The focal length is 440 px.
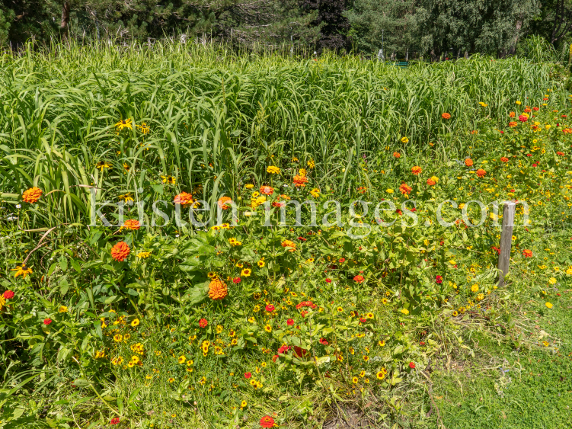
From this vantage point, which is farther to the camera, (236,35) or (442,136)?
(236,35)

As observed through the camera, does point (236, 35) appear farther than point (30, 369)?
Yes

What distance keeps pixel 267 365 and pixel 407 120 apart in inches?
110

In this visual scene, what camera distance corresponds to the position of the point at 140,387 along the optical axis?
80.4 inches

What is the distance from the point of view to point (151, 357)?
216 centimetres

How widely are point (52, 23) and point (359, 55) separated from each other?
917 cm

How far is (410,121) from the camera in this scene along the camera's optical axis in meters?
4.23

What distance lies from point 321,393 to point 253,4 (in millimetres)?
13583

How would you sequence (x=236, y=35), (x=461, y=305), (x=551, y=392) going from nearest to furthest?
(x=551, y=392) < (x=461, y=305) < (x=236, y=35)

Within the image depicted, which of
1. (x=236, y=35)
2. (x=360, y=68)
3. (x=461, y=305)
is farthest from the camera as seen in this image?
(x=236, y=35)

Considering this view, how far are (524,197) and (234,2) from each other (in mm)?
11763

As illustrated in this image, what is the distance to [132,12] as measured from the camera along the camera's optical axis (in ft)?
40.2

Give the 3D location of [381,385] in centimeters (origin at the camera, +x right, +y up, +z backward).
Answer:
(44, -78, -201)

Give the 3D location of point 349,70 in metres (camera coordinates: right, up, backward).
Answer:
(0.64, 1.44, -4.40)

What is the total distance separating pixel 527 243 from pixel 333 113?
1.78 metres

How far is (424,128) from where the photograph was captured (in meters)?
4.43

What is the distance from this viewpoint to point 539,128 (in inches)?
168

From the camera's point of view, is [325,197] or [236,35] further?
[236,35]

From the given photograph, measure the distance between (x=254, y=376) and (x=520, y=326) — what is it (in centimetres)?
163

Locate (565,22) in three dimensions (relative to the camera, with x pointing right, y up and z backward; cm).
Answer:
(2167, 1487, -3320)

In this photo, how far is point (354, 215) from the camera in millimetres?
2493

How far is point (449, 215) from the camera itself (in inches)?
106

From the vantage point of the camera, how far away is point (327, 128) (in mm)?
3638
